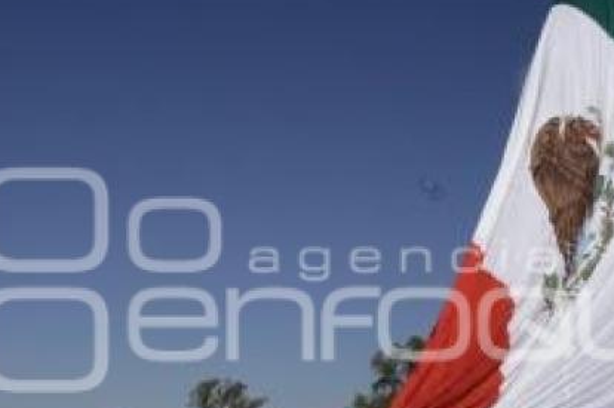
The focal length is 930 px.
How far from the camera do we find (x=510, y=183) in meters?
11.0

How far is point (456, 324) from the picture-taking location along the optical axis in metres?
9.94

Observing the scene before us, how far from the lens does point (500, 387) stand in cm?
960

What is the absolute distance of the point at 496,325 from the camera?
9.92 m

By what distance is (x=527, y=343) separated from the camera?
9.87m

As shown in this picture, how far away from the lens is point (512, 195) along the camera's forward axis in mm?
10943

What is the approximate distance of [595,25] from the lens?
1223 centimetres

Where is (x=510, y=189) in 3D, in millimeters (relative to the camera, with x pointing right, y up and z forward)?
(2380, 163, 10995)

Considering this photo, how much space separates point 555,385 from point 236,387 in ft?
166

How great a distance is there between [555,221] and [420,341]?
4300 centimetres

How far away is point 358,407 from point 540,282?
4642 cm

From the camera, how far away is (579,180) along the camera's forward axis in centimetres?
1104

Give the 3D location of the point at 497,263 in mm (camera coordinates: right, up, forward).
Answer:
(2126, -669, 10436)

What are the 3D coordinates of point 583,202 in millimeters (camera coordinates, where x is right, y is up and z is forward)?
(3204, 7, 10915)

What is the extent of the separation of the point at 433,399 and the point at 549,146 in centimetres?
365

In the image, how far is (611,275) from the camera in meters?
10.6

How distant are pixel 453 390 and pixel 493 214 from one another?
7.57 feet

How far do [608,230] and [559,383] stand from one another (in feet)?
6.87
